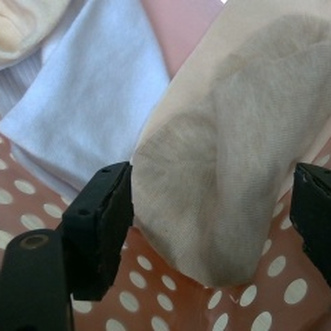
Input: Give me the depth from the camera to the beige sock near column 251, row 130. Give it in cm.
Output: The camera is 10.8 cm from the beige sock near column 251, row 130.
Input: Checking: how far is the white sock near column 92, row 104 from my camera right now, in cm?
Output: Depth: 13.2 cm.
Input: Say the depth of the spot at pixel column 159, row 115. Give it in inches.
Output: Approximately 5.7 in.
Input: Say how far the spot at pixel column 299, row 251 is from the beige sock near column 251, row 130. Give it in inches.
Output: Estimated: 1.8 in.
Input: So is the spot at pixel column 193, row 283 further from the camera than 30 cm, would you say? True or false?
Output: False
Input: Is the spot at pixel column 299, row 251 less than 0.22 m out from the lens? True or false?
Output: True
